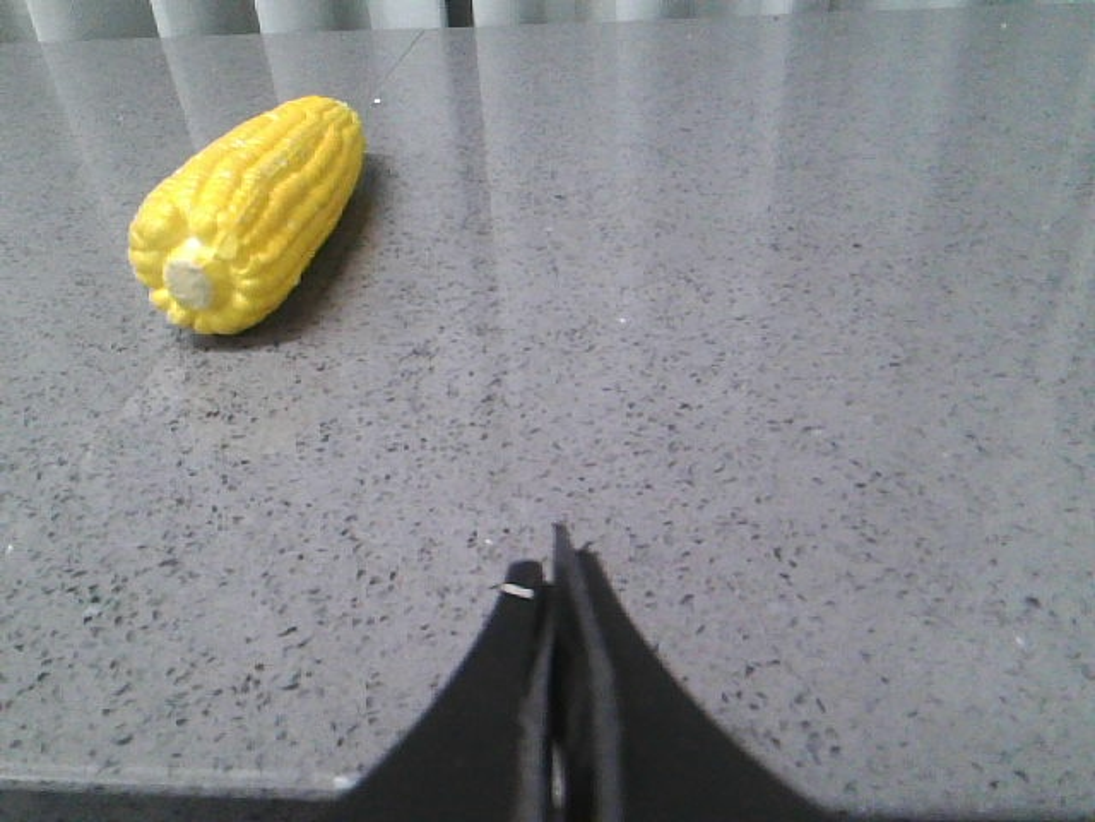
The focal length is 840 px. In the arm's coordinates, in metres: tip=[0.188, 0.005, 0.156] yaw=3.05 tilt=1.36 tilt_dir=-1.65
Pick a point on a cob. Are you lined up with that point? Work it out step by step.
Cob: pixel (250, 213)
Spot straight below the gripper: (584, 818)
Offset right in the image ≈ -0.093 m
Offset up in the image ≈ 0.169 m
Image right, in the arm's axes = (cos(yaw), sin(yaw)) = (cos(3.05), sin(3.05)) = (-0.996, 0.091)
Image up, in the arm's axes = (-sin(yaw), cos(yaw)) = (-0.091, -0.996)
Move = offset right × image right + offset up × image up = -0.093 × (-0.996, 0.091) + 0.169 × (-0.091, -0.996) = (0.077, -0.177) m
Target = tip + move = (0.188, 0.005) + (0.077, -0.177) = (0.265, -0.172) m
Distance to move = √(0.077² + (-0.177)²) = 0.193 m
Lined up (within 0.02 m)? 0.193 ≥ 0.02, so no
